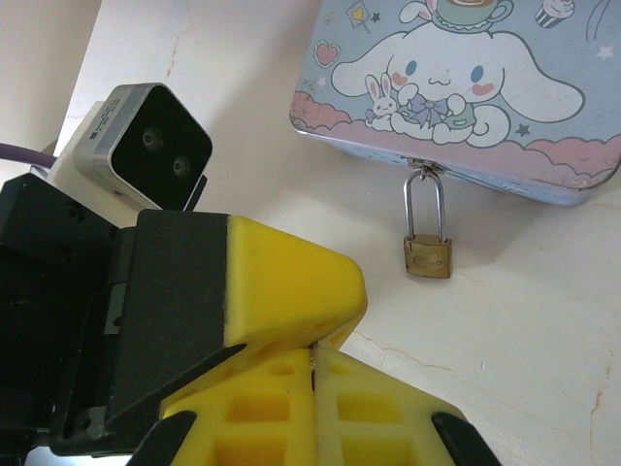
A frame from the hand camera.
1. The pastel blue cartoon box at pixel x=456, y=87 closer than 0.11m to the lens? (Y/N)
N
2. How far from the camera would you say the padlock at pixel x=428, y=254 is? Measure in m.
Estimated at 0.245m.
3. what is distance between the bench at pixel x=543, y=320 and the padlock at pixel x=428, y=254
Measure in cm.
Best guess: 7.6cm.
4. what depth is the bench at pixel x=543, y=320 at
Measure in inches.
8.8in from the camera.
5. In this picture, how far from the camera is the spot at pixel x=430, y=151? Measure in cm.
Roughly 19.5cm from the viewpoint.
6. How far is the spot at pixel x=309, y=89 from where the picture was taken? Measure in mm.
Close to 237mm.
